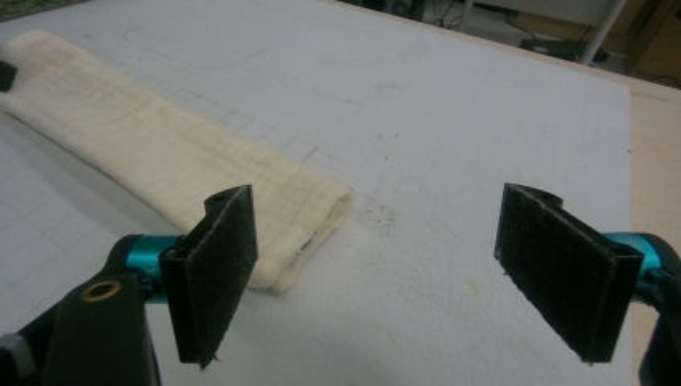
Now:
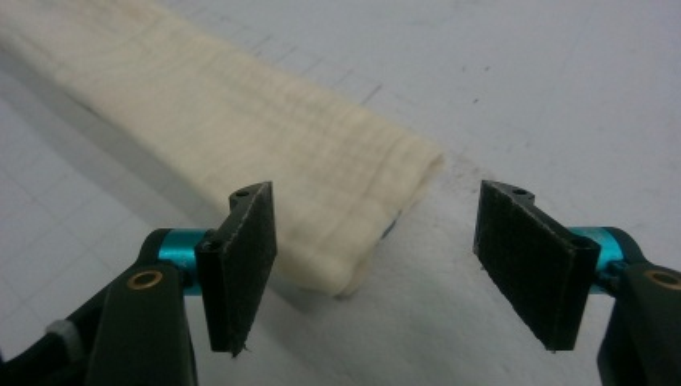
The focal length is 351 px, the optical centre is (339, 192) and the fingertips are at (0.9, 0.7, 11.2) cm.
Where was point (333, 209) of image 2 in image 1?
[270, 231]
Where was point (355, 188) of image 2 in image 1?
[286, 218]
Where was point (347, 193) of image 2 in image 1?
[280, 221]
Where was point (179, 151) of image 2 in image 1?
[161, 193]
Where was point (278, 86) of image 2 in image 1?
[237, 147]
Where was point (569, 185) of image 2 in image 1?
[446, 216]
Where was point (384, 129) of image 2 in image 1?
[309, 177]
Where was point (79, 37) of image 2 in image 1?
[87, 113]
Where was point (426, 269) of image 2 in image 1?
[340, 275]
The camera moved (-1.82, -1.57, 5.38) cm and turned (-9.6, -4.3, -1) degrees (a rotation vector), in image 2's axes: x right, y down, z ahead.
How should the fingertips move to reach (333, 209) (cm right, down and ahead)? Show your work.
In image 1: (270, 231)
Lens distortion: small
Corrected for the turn = (270, 231) rotated by (9.6, 4.3, 1) degrees = (297, 171)
Shift in y = 171 - 209 = -38 px
Pixels from centre = 171 - 192 = -21 px
Depth = (focal length * move down - pixels from centre * move ahead) / shift = (351 * (-1.57) - (-21) * 5.38) / (-38) = (-551.07 - (-112.98)) / (-38) = -438.09 / (-38) = 11.5 cm
Right of the camera = (x - centre x) * depth / focal length = (333 - 339) * 11.5 / 351 = -0.2 cm
Down from the camera = (y - centre y) * depth / focal length = (209 - 192) * 11.5 / 351 = 0.6 cm
From the fingertips = (right, down, depth) - fingertips = (-0.2, 0.6, 11.5) - (0.9, 0.7, 11.2) = (-1.1, -0.1, 0.3) cm
Between the fingers? yes
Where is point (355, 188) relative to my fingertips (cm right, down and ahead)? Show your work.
In image 1: (286, 218)
Lens distortion: small
Corrected for the turn = (286, 218) rotated by (9.6, 4.3, 1) degrees = (313, 158)
Shift in x = 313 - 355 = -42 px
Pixels from centre = 313 - 339 = -26 px
Depth = (focal length * move right - pixels from centre * move ahead) / shift = (351 * (-1.82) - (-26) * 5.38) / (-42) = (-638.82 - (-139.88)) / (-42) = -498.94 / (-42) = 11.9 cm
Right of the camera = (x - centre x) * depth / focal length = (355 - 339) * 11.9 / 351 = 0.5 cm
Down from the camera = (y - centre y) * depth / focal length = (188 - 192) * 11.9 / 351 = -0.1 cm
From the fingertips = (right, down, depth) - fingertips = (0.5, -0.1, 11.9) - (0.9, 0.7, 11.2) = (-0.4, -0.8, 0.7) cm
Between the fingers? maybe
